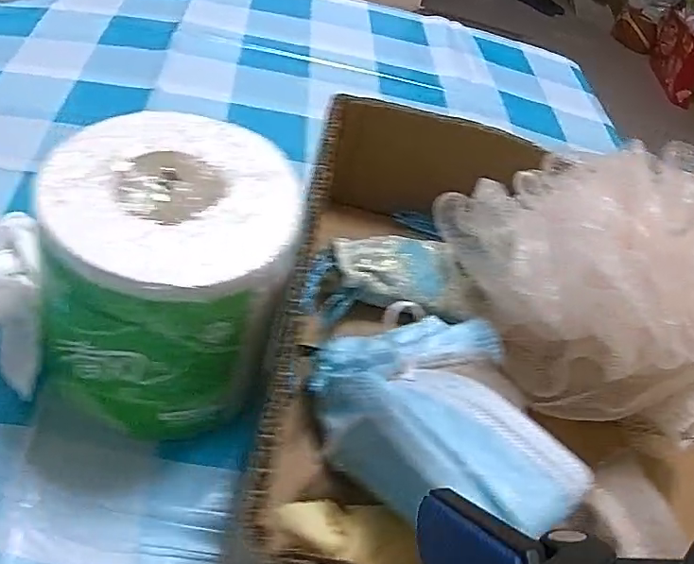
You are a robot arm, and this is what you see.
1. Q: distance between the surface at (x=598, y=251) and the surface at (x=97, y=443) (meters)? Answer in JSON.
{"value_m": 0.219}
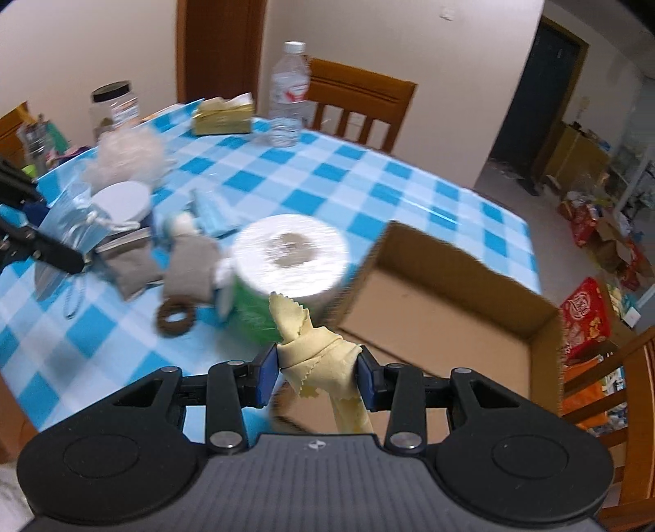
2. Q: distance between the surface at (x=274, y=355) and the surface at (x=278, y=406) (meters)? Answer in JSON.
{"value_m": 0.080}
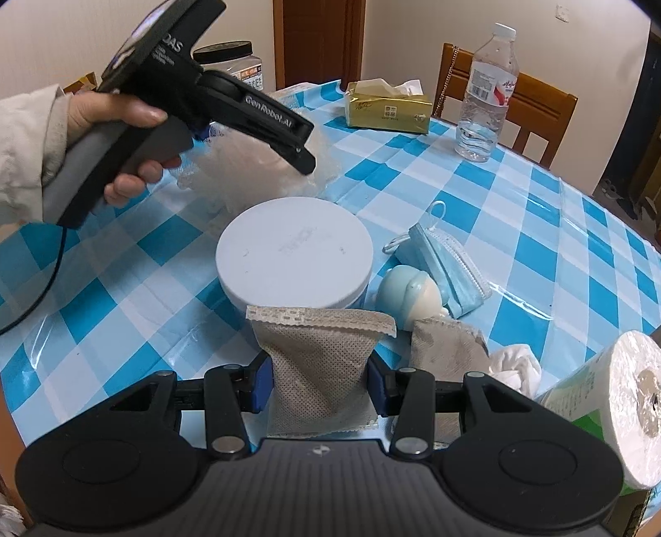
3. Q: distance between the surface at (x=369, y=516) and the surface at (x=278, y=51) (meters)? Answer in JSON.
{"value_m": 1.606}
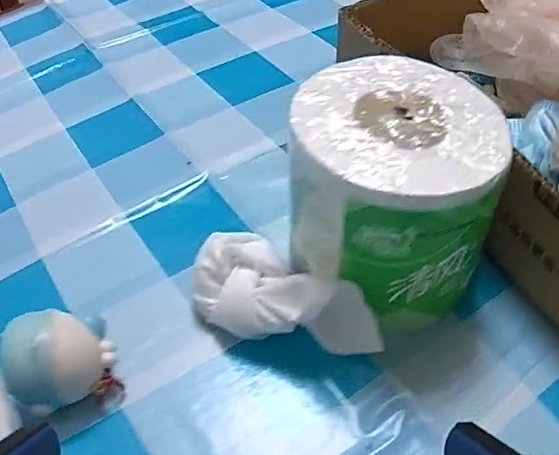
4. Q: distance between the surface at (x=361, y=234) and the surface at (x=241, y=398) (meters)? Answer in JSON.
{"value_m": 0.096}
